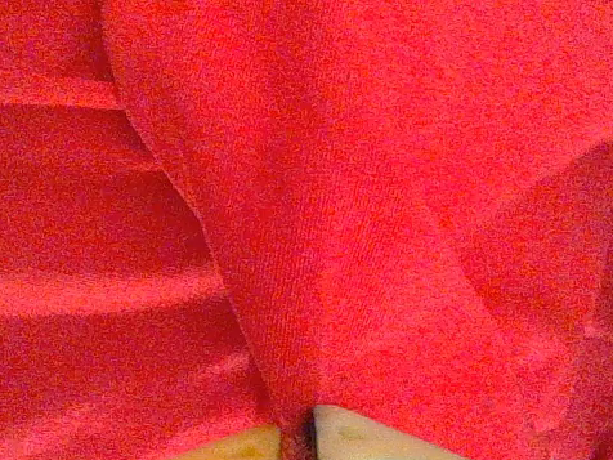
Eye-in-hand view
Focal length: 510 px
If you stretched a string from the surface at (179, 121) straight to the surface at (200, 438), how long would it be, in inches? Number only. 3.1
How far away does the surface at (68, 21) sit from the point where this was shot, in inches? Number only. 3.7
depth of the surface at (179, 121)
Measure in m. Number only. 0.101
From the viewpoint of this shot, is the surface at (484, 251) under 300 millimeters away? yes
